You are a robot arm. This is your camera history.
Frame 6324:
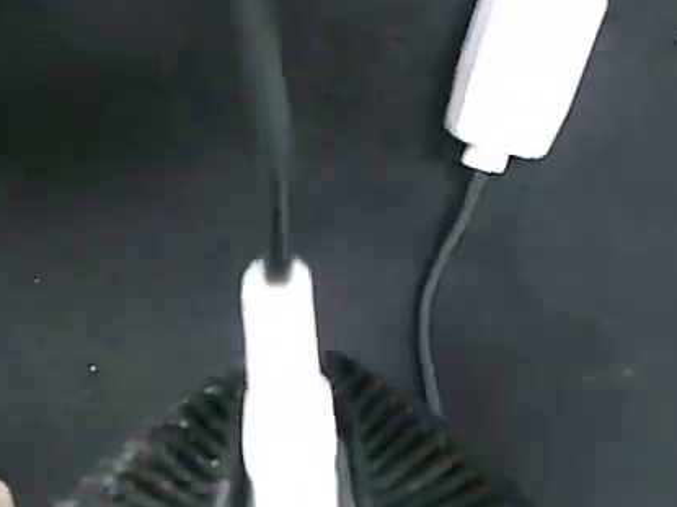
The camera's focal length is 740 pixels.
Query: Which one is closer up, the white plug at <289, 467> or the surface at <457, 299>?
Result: white plug at <289, 467>
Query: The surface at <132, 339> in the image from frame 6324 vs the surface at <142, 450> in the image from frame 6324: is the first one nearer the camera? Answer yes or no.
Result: no
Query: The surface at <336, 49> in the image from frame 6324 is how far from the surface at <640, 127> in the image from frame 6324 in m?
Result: 0.104
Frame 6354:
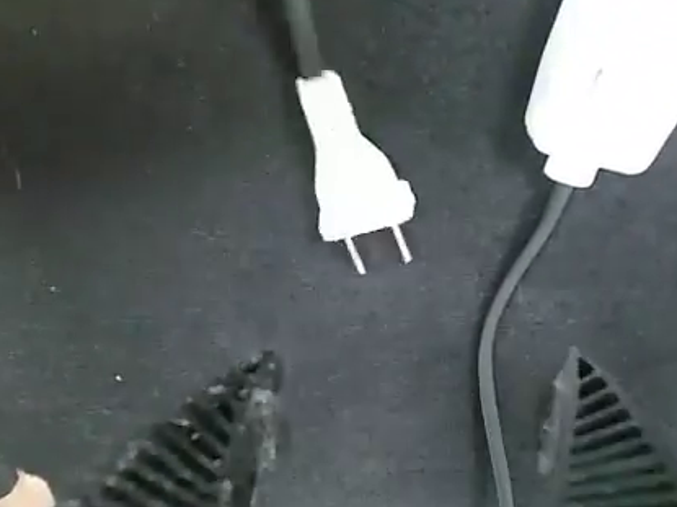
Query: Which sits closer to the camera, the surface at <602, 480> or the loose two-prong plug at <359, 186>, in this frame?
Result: surface at <602, 480>
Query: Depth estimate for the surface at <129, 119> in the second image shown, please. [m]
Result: 0.185
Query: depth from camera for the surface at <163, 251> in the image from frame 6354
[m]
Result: 0.200
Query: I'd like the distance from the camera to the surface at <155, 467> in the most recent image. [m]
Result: 0.100
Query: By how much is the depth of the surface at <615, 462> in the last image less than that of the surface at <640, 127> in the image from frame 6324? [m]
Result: 0.146
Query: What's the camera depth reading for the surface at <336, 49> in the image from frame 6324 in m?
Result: 0.223
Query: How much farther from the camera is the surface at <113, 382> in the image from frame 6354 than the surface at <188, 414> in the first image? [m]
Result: 0.106
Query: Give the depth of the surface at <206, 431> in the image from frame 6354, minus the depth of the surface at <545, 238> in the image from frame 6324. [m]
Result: -0.141
